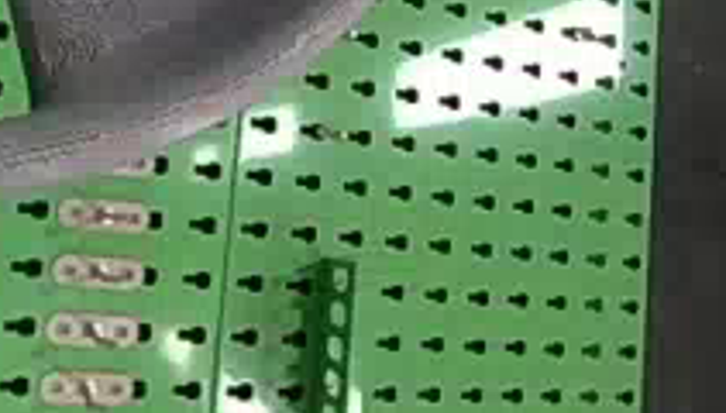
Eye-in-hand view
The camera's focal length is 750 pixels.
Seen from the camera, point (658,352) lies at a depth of 39 in.
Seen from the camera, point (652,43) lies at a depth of 36 in.
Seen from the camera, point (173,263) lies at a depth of 26 in.
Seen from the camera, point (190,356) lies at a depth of 26 in.
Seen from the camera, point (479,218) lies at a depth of 32 in.
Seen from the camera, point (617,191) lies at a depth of 35 in.
